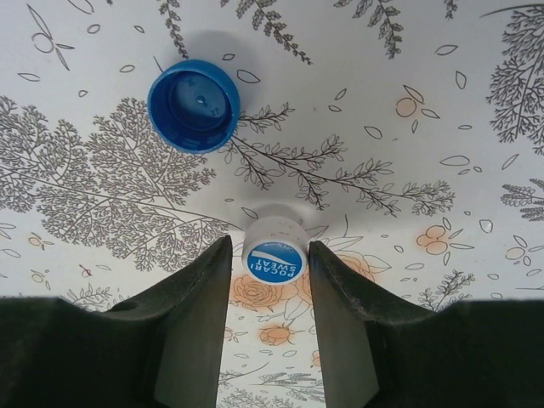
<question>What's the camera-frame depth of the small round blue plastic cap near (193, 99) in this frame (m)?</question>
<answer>It's about 0.12 m away.</answer>
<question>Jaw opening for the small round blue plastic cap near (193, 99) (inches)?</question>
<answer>It measures about 1 in.</answer>
